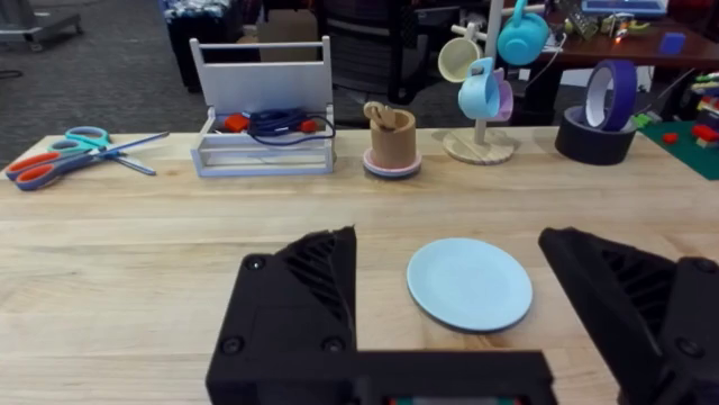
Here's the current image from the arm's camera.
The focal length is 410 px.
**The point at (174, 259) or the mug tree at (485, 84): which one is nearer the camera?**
the point at (174, 259)

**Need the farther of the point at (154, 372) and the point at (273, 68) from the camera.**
the point at (273, 68)

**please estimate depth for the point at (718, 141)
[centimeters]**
approximately 58.0 cm

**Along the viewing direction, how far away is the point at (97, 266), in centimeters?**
approximately 42.2 cm

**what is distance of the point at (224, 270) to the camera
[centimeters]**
approximately 41.3 cm

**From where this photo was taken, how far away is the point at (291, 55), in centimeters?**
approximately 296.7 cm

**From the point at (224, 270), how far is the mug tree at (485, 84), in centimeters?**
approximately 37.4 cm

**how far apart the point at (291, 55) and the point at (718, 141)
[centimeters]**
approximately 276.8 cm

